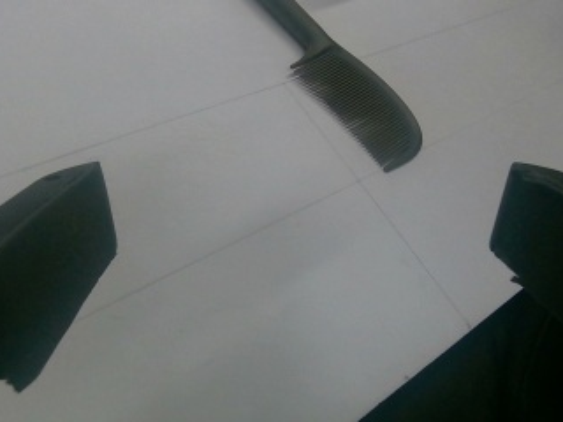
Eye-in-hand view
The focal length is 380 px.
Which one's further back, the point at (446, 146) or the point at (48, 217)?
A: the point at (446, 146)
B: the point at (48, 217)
A
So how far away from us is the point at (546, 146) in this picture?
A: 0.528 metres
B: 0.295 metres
B
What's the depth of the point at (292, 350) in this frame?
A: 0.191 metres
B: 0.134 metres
A
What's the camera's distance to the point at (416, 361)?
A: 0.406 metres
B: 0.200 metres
B
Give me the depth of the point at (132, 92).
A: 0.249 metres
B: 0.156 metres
A
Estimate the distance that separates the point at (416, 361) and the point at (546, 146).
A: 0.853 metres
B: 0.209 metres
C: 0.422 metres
B
